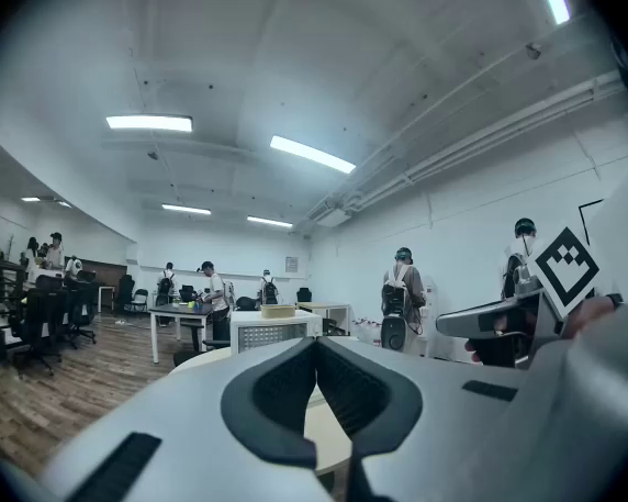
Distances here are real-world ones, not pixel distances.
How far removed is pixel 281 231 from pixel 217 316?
11.469 ft

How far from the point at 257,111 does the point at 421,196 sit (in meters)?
2.95

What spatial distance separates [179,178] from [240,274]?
2.94m

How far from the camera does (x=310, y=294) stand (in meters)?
5.27

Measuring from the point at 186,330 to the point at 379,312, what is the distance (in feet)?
13.59

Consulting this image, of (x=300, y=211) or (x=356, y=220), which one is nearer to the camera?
(x=356, y=220)

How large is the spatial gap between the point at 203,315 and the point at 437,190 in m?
3.93

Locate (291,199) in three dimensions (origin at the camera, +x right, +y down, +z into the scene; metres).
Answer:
(-0.567, -1.319, 4.103)

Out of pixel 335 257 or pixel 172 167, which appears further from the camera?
pixel 335 257

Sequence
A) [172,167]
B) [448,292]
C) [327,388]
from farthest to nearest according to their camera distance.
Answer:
[172,167], [448,292], [327,388]

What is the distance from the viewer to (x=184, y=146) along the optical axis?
2.16 meters

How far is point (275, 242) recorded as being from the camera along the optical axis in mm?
5188

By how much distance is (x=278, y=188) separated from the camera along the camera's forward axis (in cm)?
365.4

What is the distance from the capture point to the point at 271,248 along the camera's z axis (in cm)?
511.4

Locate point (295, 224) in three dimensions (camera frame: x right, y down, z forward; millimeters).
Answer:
(-522, -767, 4742)

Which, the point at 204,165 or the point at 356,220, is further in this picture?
the point at 356,220

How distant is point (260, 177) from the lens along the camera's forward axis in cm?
326.4

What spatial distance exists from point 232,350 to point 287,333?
16.01 inches

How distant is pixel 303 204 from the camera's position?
170.68 inches

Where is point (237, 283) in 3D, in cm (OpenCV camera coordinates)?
(-218.2, 93.6, 441.7)

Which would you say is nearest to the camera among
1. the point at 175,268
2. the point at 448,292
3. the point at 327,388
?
the point at 327,388

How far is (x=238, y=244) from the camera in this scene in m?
4.65

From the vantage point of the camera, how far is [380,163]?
269.5 centimetres
